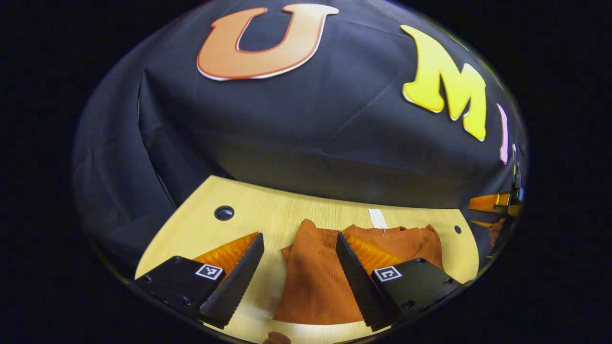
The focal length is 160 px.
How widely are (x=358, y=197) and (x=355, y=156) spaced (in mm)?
161

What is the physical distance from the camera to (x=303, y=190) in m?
0.397

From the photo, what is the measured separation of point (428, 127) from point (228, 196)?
504 millimetres

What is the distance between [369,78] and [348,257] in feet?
0.918

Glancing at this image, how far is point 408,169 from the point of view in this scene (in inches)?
11.58

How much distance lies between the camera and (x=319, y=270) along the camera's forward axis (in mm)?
223

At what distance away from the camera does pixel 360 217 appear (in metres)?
0.362

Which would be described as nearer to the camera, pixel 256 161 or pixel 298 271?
pixel 298 271

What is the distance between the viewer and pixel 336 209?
0.380 meters

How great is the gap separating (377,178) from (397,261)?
0.914 ft

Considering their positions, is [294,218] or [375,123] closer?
[375,123]

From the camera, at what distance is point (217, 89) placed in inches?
8.33

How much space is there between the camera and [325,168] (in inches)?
12.81

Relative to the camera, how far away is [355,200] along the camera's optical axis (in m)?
0.406

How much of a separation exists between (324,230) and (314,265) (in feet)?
0.322

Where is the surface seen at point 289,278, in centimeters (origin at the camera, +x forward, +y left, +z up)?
(20.4, 2.5, -20.3)

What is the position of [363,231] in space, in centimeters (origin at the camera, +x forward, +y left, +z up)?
(30.5, -13.3, -14.9)

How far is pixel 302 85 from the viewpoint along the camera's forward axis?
20.6 centimetres

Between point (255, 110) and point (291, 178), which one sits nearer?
point (255, 110)

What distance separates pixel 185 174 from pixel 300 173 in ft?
1.315

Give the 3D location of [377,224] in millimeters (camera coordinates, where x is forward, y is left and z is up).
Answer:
(341, -188, -148)
